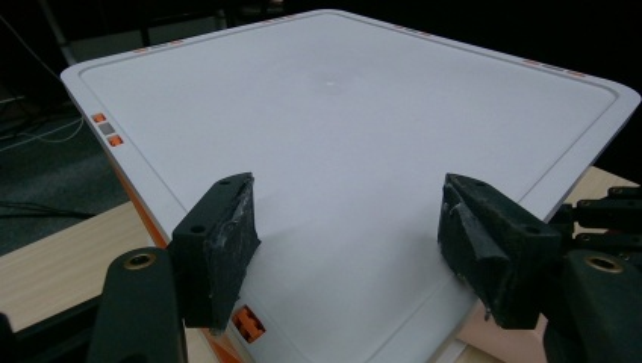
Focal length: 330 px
**depth from camera for the top shelf at pixel (341, 136)
[cm]**
15 cm

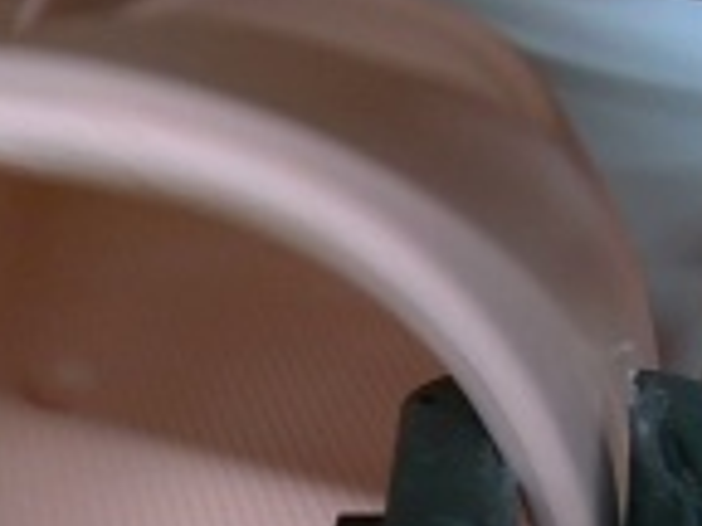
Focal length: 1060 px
**depth from camera for pixel (314, 333)
[cm]**
19 cm

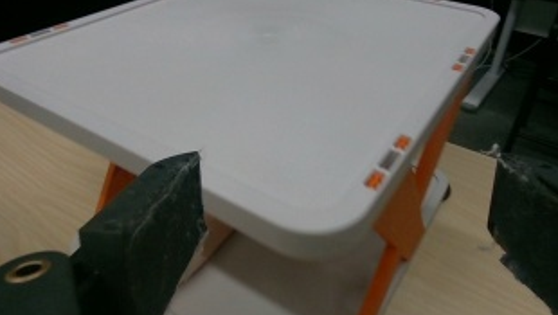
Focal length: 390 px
**depth from camera for the white top shelf at pixel (247, 83)
[cm]**
20 cm

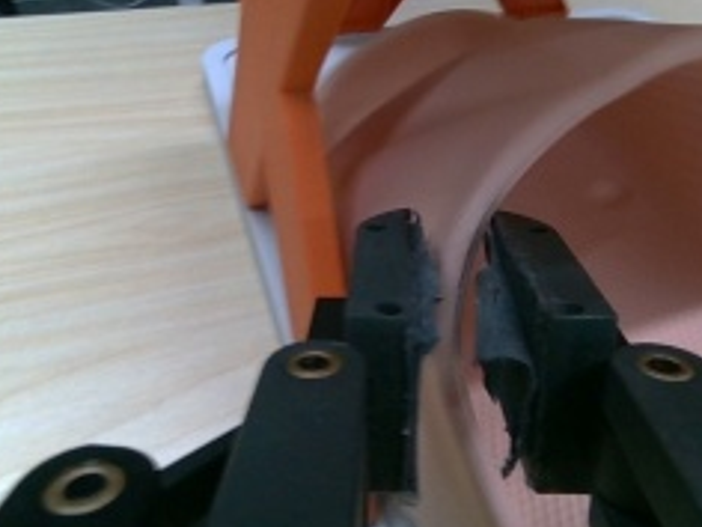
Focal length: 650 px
**depth from camera for the orange leg at pixel (278, 87)
[cm]**
12 cm

